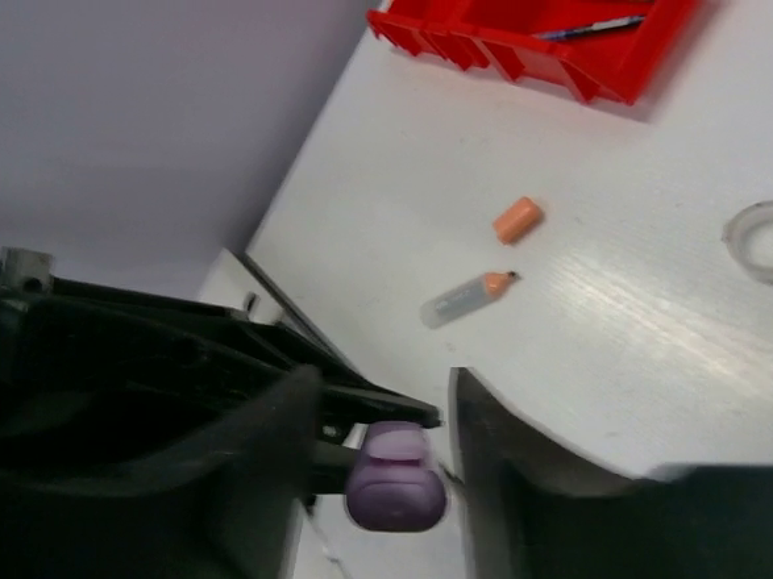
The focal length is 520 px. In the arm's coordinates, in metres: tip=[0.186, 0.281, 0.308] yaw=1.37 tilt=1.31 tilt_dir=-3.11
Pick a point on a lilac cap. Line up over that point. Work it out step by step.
Lilac cap: pixel (395, 494)
Going straight down, the gripper lands at: (667, 450)
Error right in the image ≈ 0.022 m (as if seen from straight overhead; perspective puts the point's pixel left of the landing spot)
Error up in the image ≈ -0.032 m
Image right, in the arm's axes = (cos(yaw), sin(yaw)) = (cos(1.37), sin(1.37)) = (0.199, 0.980)
Image up, in the arm's axes = (-sin(yaw), cos(yaw)) = (-0.980, 0.199)
Move = error right × image right + error up × image up = 0.022 × (0.199, 0.980) + (-0.032) × (-0.980, 0.199) = (0.036, 0.015) m
New position = tip + move = (0.186, 0.281) + (0.036, 0.015) = (0.222, 0.296) m
Distance to move = √(0.036² + 0.015²) = 0.039 m
Lined up to begin with (within 0.02 m)? 0.039 ≥ 0.02, so no
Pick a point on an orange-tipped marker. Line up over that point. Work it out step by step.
Orange-tipped marker: pixel (486, 288)
Going straight down, the gripper lands at: (667, 450)
Error right in the image ≈ -0.124 m
Error up in the image ≈ 0.146 m
Image right, in the arm's axes = (cos(yaw), sin(yaw)) = (cos(1.37), sin(1.37)) = (0.199, 0.980)
Image up, in the arm's axes = (-sin(yaw), cos(yaw)) = (-0.980, 0.199)
Move = error right × image right + error up × image up = -0.124 × (0.199, 0.980) + 0.146 × (-0.980, 0.199) = (-0.168, -0.092) m
New position = tip + move = (0.186, 0.281) + (-0.168, -0.092) = (0.018, 0.189) m
Distance to move = √((-0.168)² + (-0.092)²) = 0.192 m
Lined up to begin with (within 0.02 m)? 0.192 ≥ 0.02, so no
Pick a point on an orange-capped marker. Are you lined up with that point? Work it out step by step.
Orange-capped marker: pixel (518, 220)
Going straight down, the gripper lands at: (667, 450)
Error right in the image ≈ -0.084 m
Error up in the image ≈ 0.199 m
Image right, in the arm's axes = (cos(yaw), sin(yaw)) = (cos(1.37), sin(1.37)) = (0.199, 0.980)
Image up, in the arm's axes = (-sin(yaw), cos(yaw)) = (-0.980, 0.199)
Move = error right × image right + error up × image up = -0.084 × (0.199, 0.980) + 0.199 × (-0.980, 0.199) = (-0.212, -0.043) m
New position = tip + move = (0.186, 0.281) + (-0.212, -0.043) = (-0.026, 0.238) m
Distance to move = √((-0.212)² + (-0.043)²) = 0.216 m
Lined up (within 0.02 m)? 0.216 ≥ 0.02, so no
